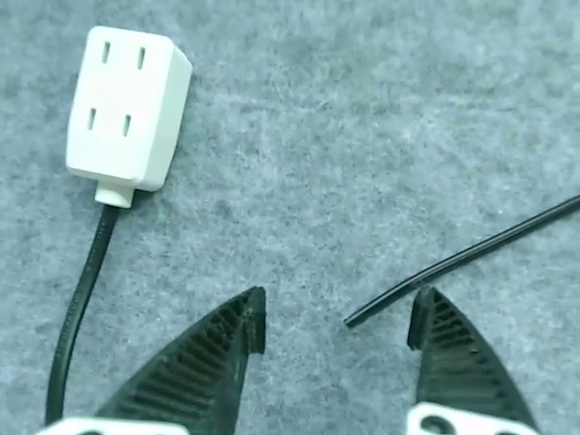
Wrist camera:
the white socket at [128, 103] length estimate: 6 cm
